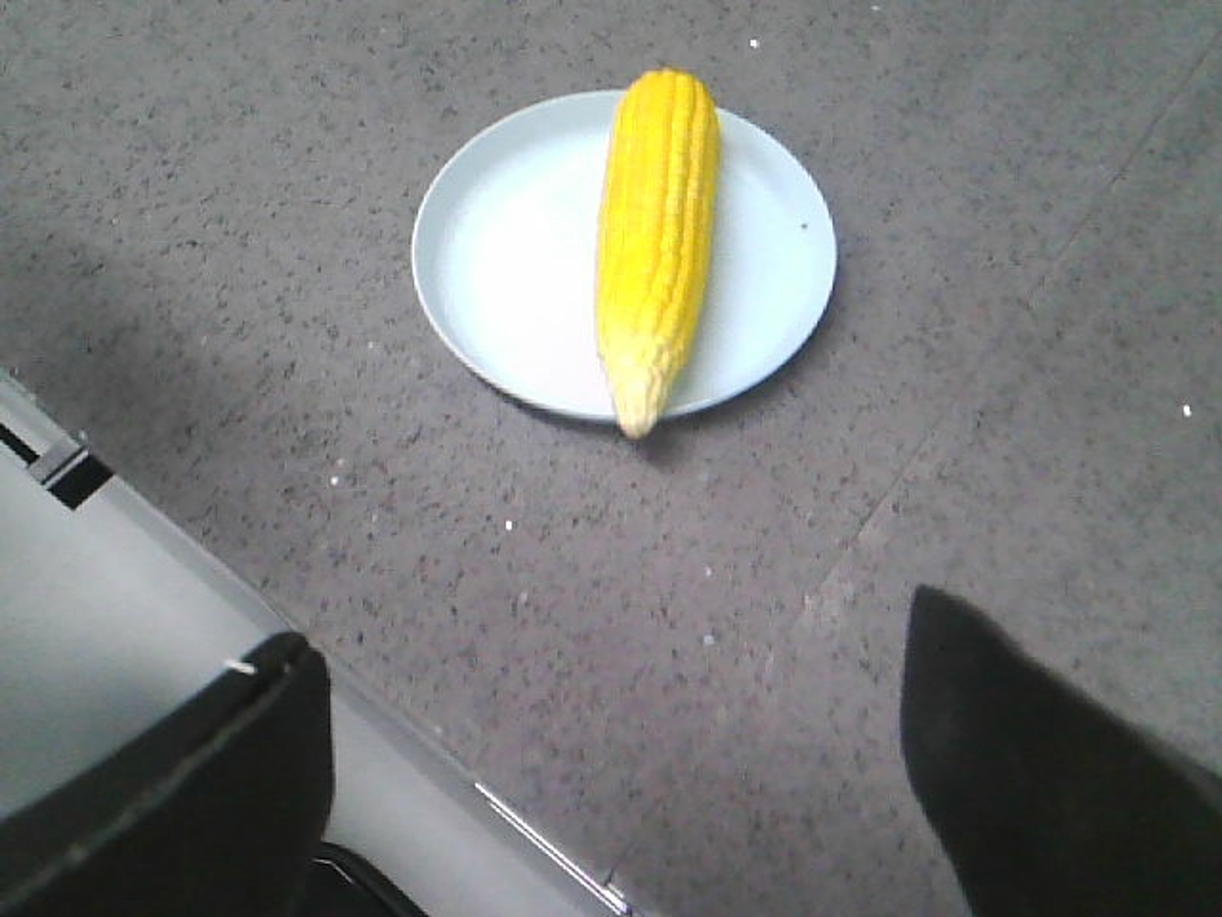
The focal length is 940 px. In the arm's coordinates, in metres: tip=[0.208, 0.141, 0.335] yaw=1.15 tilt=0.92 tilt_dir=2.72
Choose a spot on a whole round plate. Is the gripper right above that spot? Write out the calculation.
Whole round plate: at (506, 220)
Where the gripper would land: (633, 901)
Error right in the image: about -0.050 m
Error up in the image: about 0.282 m
Image right, in the arm's axes = (cos(yaw), sin(yaw)) = (cos(1.15), sin(1.15)) = (0.408, 0.913)
Image up, in the arm's axes = (-sin(yaw), cos(yaw)) = (-0.913, 0.408)
Move = error right * image right + error up * image up = -0.050 * (0.408, 0.913) + 0.282 * (-0.913, 0.408) = (-0.278, 0.069) m
Goal = tip + move = (0.208, 0.141) + (-0.278, 0.069) = (-0.070, 0.210) m
Distance to move = sqrt((-0.278)^2 + 0.069^2) = 0.286 m
Lined up (within 0.02 m)? 0.286 >= 0.02, so no
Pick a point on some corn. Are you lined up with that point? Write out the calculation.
Corn: at (659, 190)
Where the gripper would land: (633, 901)
Error right in the image: about 0.018 m
Error up in the image: about 0.253 m
Image right, in the arm's axes = (cos(yaw), sin(yaw)) = (cos(1.15), sin(1.15)) = (0.408, 0.913)
Image up, in the arm's axes = (-sin(yaw), cos(yaw)) = (-0.913, 0.408)
Move = error right * image right + error up * image up = 0.018 * (0.408, 0.913) + 0.253 * (-0.913, 0.408) = (-0.224, 0.120) m
Goal = tip + move = (0.208, 0.141) + (-0.224, 0.120) = (-0.016, 0.261) m
Distance to move = sqrt((-0.224)^2 + 0.120^2) = 0.254 m
Lined up (within 0.02 m)? 0.254 >= 0.02, so no
